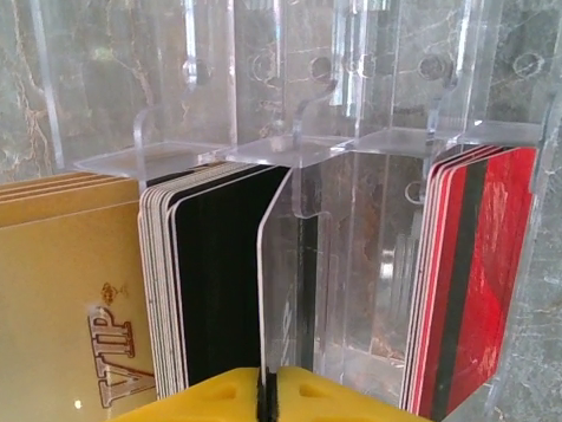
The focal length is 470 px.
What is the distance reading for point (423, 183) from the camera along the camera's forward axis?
162mm

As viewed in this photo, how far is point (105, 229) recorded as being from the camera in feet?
0.327

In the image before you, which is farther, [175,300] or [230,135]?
[230,135]

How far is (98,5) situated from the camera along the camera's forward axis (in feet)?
0.654

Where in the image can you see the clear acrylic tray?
[361,50]

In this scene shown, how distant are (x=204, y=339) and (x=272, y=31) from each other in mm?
118

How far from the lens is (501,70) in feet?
0.476

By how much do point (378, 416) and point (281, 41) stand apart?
0.451 feet

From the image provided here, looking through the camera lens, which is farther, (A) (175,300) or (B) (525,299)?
(B) (525,299)

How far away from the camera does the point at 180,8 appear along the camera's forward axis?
18.3 centimetres

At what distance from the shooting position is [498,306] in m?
0.154

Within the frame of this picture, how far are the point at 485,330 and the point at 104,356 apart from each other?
0.383ft

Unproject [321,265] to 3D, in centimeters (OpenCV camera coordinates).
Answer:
(1.5, 2.0, 16.9)

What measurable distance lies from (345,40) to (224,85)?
2.03 inches

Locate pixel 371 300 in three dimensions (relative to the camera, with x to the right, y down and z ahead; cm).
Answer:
(3.5, 3.5, 18.4)

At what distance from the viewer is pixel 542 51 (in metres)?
0.140

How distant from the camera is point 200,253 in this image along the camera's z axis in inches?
3.77

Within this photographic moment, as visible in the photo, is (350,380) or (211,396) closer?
(211,396)
